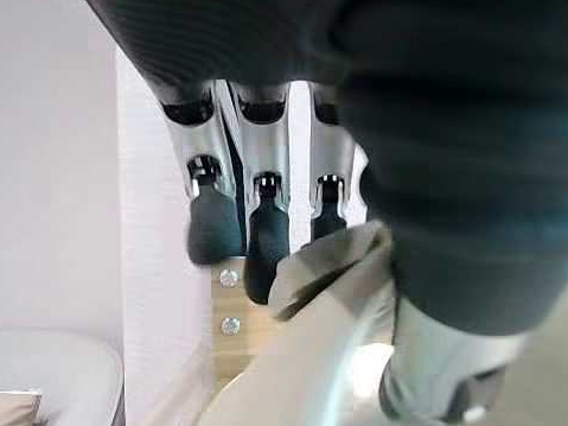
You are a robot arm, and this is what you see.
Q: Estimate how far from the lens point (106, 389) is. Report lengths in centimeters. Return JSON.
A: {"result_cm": 59.4}
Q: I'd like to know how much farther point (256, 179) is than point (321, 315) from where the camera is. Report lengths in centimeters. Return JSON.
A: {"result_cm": 8.4}
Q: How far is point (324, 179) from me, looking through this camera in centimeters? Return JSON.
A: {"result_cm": 15.5}
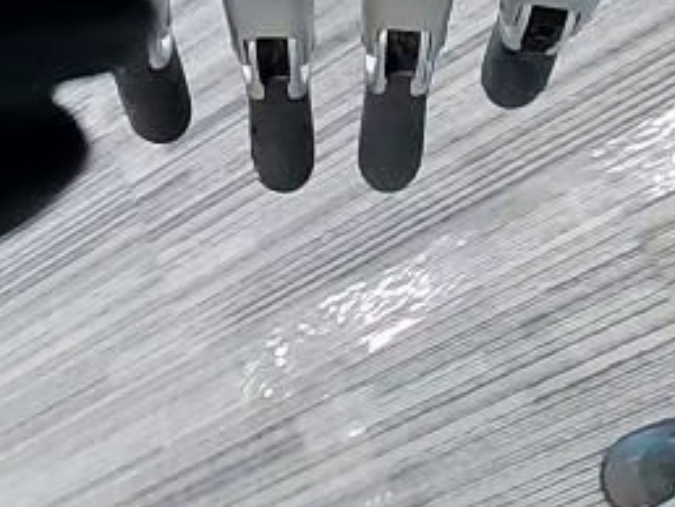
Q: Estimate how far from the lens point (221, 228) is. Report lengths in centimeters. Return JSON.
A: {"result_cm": 66.3}
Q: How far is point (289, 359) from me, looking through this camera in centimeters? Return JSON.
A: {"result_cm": 62.9}
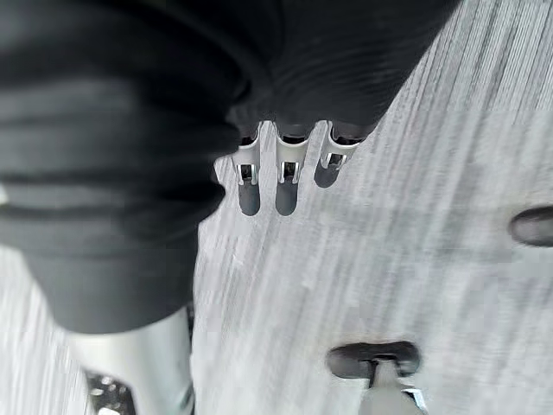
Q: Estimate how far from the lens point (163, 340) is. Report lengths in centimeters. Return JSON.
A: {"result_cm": 5.7}
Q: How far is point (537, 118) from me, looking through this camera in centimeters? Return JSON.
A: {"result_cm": 42.1}
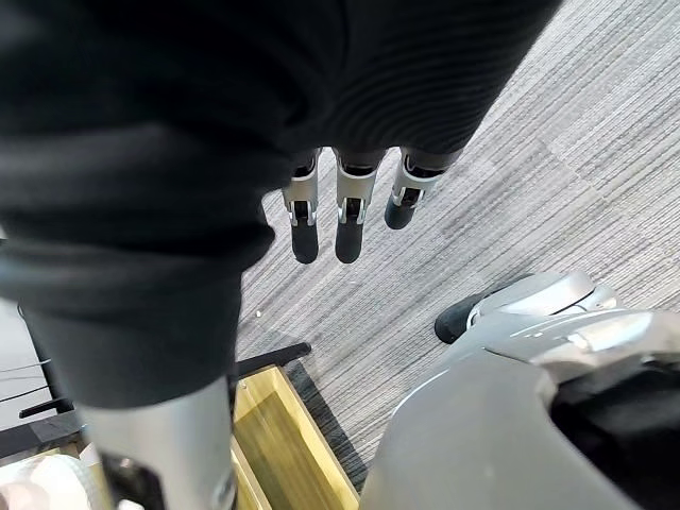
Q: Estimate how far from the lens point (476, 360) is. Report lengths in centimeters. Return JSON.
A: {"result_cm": 11.9}
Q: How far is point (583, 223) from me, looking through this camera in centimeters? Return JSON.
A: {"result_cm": 46.5}
